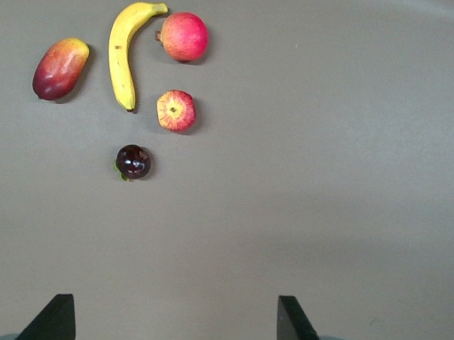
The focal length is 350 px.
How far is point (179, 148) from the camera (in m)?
0.631
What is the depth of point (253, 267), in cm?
64.4
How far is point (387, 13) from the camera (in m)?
0.592
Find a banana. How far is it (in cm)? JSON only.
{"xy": [130, 19], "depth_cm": 57.6}
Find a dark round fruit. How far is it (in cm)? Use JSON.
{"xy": [132, 161], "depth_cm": 58.7}
